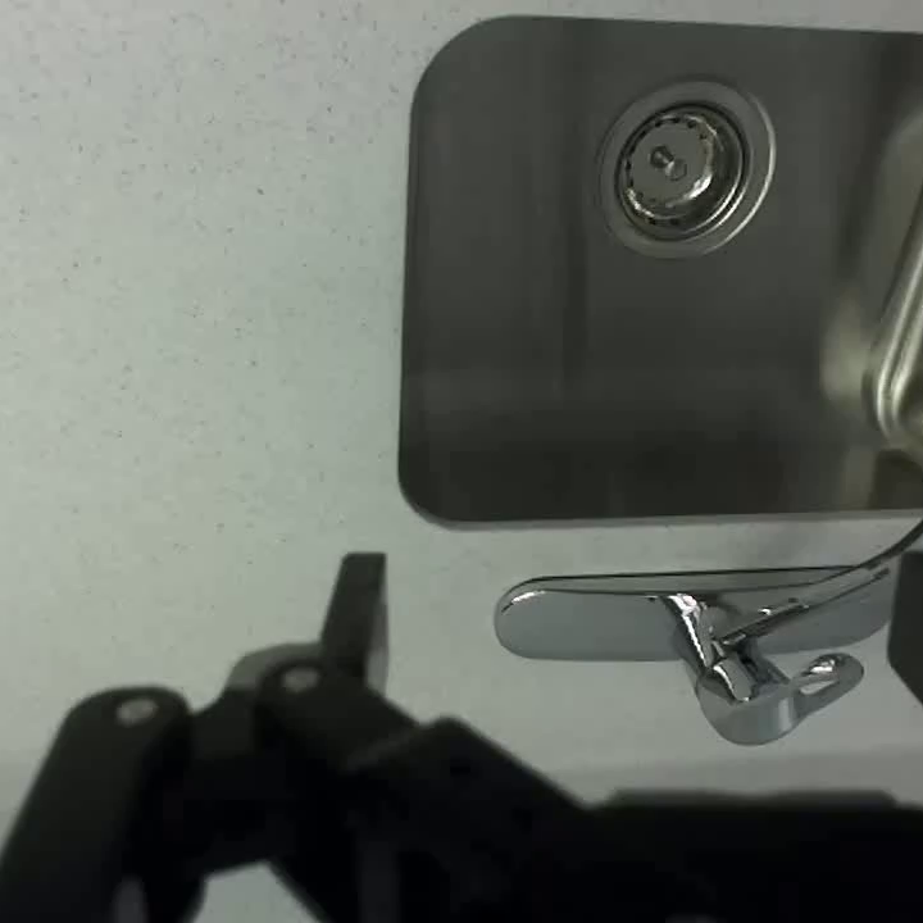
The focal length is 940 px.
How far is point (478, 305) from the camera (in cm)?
61.6
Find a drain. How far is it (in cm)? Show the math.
Pixel: (686, 168)
Opposite edges: (686, 83), (686, 255)
Size in pixels = 255 - 83 = 172 px
True size ≈ 10.7 cm
Distance = focal length * true size / size in pixels = 940 * 10.7 / 172 = 58.5 cm
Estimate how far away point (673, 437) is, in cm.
67.5
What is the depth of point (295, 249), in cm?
43.4
